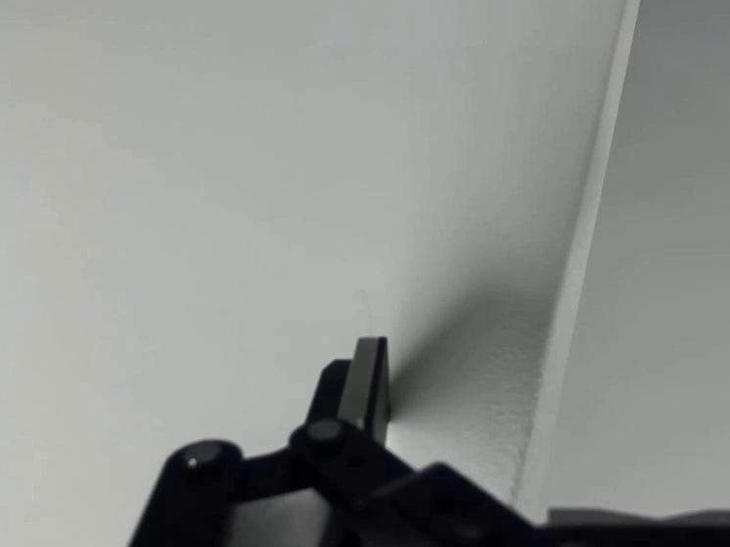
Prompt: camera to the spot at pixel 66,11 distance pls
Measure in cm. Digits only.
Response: 62.5

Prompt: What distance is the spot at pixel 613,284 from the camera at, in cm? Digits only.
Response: 59.8

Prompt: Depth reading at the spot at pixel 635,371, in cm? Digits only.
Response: 55.6

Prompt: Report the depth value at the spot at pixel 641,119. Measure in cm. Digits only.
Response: 71.6

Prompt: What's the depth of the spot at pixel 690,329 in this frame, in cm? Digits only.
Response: 58.3

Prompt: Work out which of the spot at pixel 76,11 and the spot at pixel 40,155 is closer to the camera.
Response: spot at pixel 40,155

